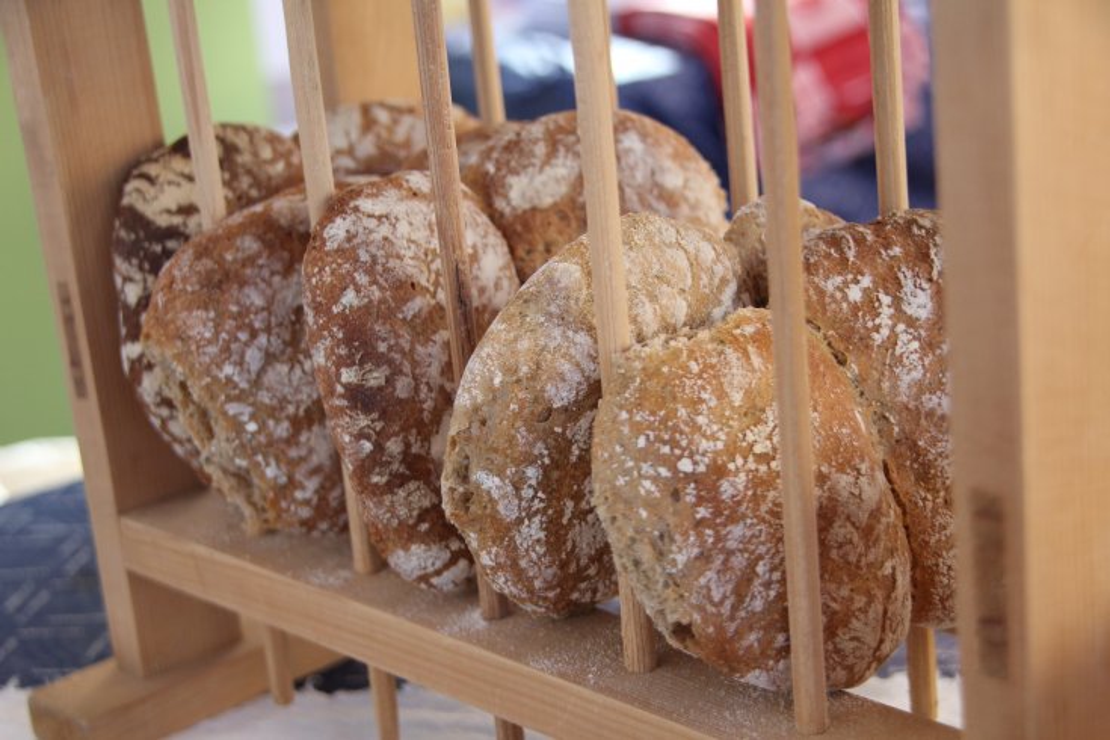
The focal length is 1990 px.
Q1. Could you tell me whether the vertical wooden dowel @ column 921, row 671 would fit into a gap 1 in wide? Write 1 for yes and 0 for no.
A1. 1

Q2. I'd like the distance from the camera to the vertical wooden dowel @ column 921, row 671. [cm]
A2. 89.2 cm.

